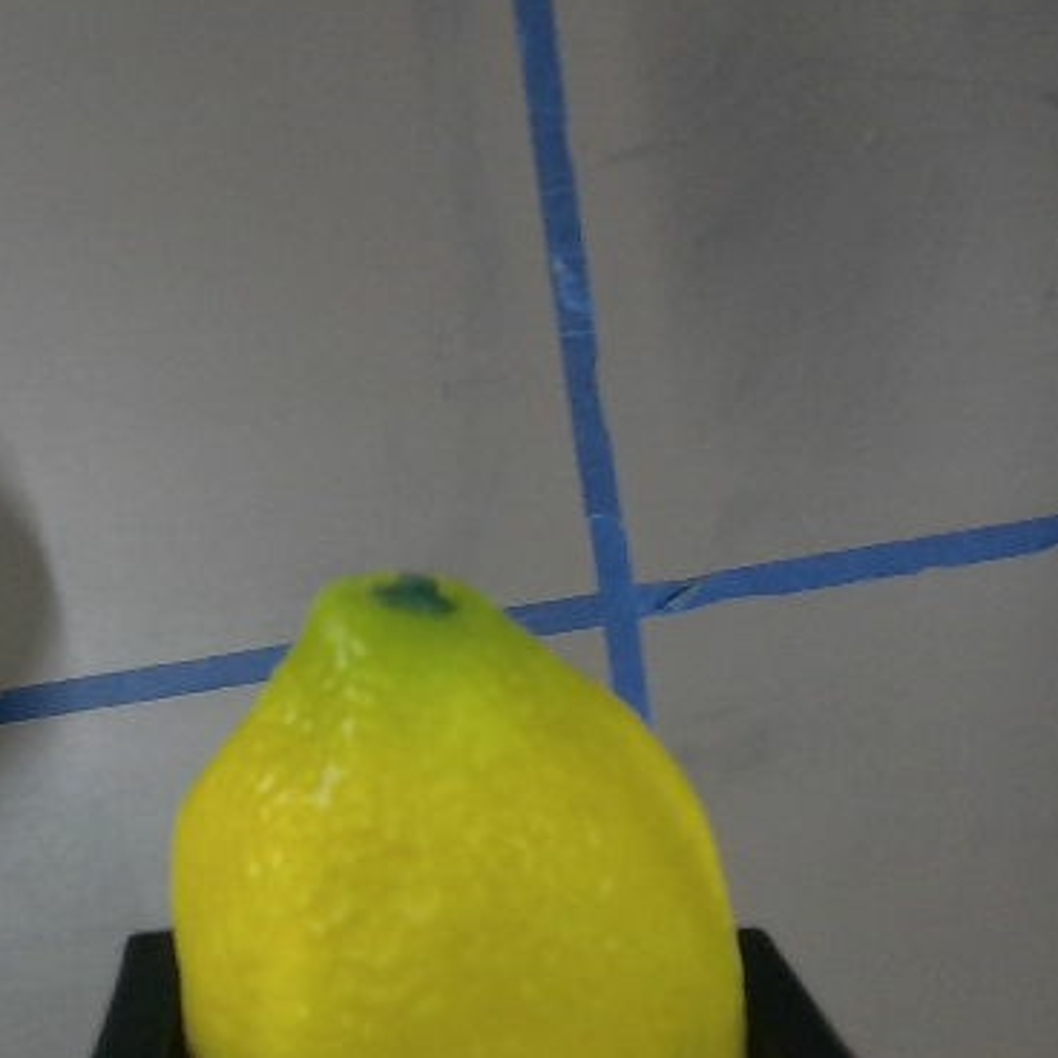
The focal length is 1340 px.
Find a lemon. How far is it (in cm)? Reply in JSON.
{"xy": [461, 941], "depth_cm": 13.0}
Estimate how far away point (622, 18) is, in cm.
33.4
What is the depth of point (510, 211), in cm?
34.6
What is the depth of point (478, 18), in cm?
33.4
